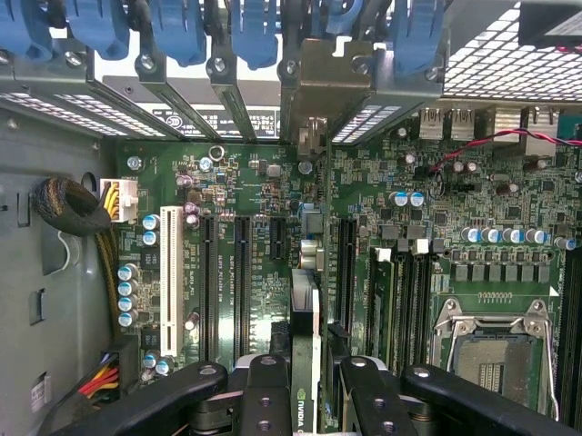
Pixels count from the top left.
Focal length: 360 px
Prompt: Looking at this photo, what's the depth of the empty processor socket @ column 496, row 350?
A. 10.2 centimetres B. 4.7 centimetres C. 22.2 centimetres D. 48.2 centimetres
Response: C.

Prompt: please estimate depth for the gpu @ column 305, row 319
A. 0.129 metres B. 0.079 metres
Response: A.

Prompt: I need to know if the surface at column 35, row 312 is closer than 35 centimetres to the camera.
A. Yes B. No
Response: A.

